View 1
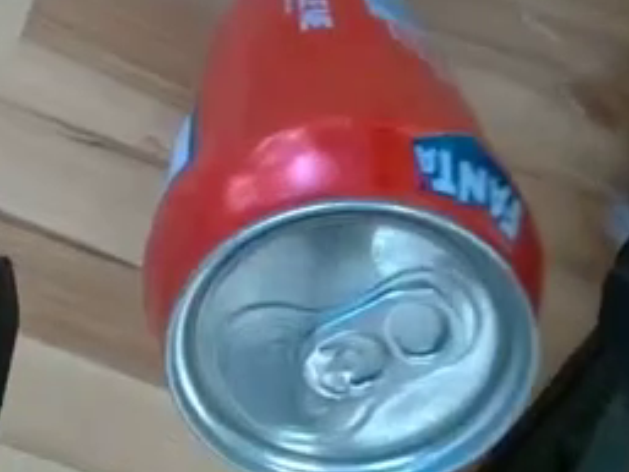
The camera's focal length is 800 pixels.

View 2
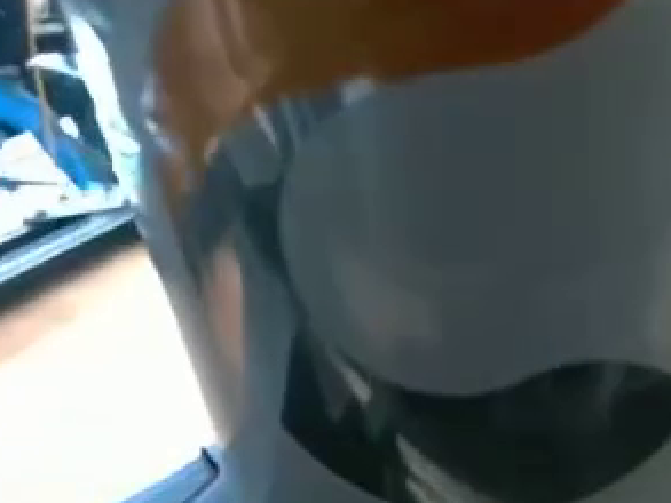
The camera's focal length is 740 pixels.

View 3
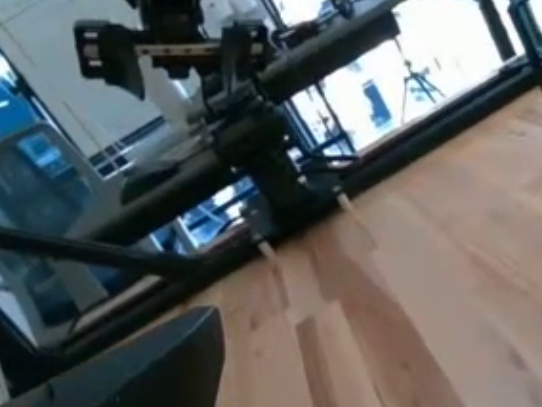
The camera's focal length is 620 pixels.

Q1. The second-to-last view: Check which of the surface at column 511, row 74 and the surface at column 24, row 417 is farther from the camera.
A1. surface at column 24, row 417

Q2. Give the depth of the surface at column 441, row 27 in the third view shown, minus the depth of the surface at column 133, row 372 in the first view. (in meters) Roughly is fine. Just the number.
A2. 3.06

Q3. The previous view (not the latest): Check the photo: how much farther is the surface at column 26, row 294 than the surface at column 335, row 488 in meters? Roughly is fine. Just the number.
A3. 0.45

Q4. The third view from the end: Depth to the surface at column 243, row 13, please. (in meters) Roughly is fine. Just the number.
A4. 0.19

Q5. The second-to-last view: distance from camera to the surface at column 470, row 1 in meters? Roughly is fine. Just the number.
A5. 0.04

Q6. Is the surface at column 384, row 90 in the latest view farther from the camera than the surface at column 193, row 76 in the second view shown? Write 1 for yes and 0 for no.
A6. 1

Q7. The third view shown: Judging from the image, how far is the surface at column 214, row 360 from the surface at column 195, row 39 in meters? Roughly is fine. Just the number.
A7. 0.60

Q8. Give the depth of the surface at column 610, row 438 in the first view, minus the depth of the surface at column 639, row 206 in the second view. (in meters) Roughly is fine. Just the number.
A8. 0.22

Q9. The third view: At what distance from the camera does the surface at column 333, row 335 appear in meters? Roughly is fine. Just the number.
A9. 0.49

